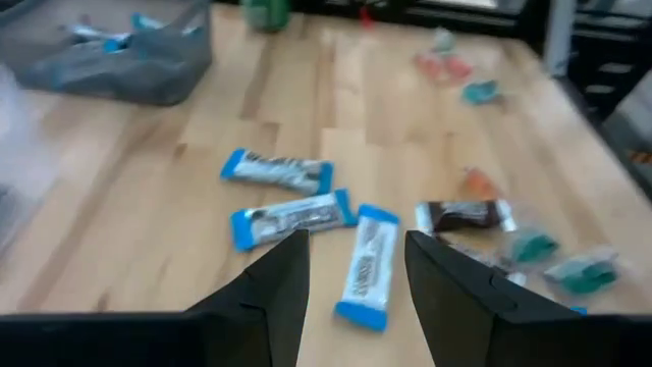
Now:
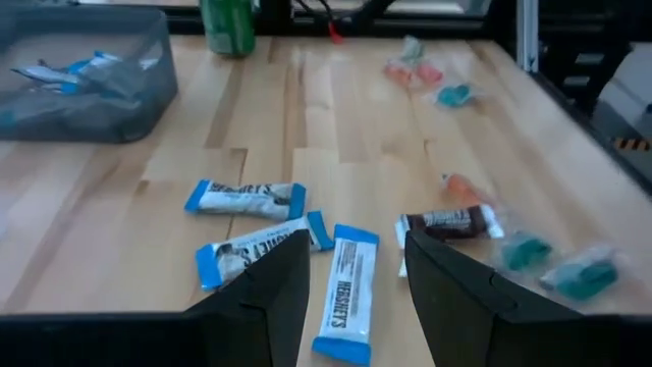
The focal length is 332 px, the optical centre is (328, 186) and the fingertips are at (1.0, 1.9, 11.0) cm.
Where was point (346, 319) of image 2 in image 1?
[367, 288]
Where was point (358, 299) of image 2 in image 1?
[378, 272]
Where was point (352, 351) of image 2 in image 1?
[371, 317]
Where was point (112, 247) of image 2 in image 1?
[153, 204]
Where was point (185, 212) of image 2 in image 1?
[222, 178]
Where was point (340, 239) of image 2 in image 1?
[364, 217]
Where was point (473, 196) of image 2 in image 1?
[490, 190]
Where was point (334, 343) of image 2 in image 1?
[355, 308]
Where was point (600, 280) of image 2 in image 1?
[602, 279]
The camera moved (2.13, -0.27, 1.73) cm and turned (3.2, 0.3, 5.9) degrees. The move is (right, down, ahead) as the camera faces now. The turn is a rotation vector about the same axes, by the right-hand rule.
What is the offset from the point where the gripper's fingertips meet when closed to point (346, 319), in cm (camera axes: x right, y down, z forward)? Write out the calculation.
Match in image 1: (367, 288)
Lens distortion: small
Corrected for the turn = (367, 288) rotated by (-3.2, -0.3, -5.9) degrees = (377, 304)
Shift in x = 377 - 346 = 31 px
Pixels from centre = 377 - 328 = 49 px
Depth = (focal length × move right - pixels from centre × move ahead) / shift = (332 × 2.13 - 49 × 1.73) / 31 = (707.16 - 84.77) / 31 = 622.39 / 31 = 20.1 cm
Right of the camera = (x - centre x) × depth / focal length = (346 - 328) × 20.1 / 332 = 1.1 cm
Down from the camera = (y - centre y) × depth / focal length = (319 - 186) × 20.1 / 332 = 8.1 cm
From the fingertips = (right, down, depth) - fingertips = (1.1, 8.1, 20.1) - (1.0, 1.9, 11.0) = (0.1, 6.2, 9.1) cm
Is that point where the fingertips would close? no
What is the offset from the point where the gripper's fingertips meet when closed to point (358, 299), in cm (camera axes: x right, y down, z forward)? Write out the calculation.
Match in image 1: (378, 272)
Lens distortion: small
Corrected for the turn = (378, 272) rotated by (-3.2, -0.3, -5.9) degrees = (387, 286)
Shift in x = 387 - 358 = 29 px
Pixels from centre = 387 - 328 = 59 px
Depth = (focal length × move right - pixels from centre × move ahead) / shift = (332 × 2.13 - 59 × 1.73) / 29 = (707.16 - 102.07) / 29 = 605.09 / 29 = 20.9 cm
Right of the camera = (x - centre x) × depth / focal length = (358 - 328) × 20.9 / 332 = 1.9 cm
Down from the camera = (y - centre y) × depth / focal length = (299 - 186) × 20.9 / 332 = 7.1 cm
From the fingertips = (right, down, depth) - fingertips = (1.9, 7.1, 20.9) - (1.0, 1.9, 11.0) = (0.9, 5.2, 9.9) cm
Is that point where the fingertips would close? no
